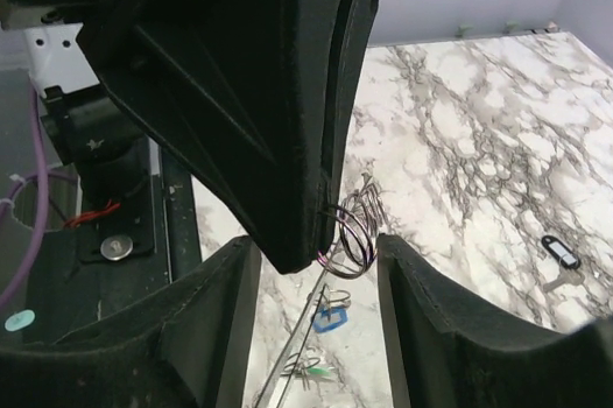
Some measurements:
To keep away from the black tag at x=559, y=250, should the gripper head left or head right?
Answer:
Left
Someone wants to drag the black tag at x=559, y=250 to the blue key at x=331, y=316. Do they drag it right or left in the picture?
Answer:
Left
Relative to the blue key at x=331, y=316, is the black tag at x=559, y=250 up or down in the image?
Answer:
Up
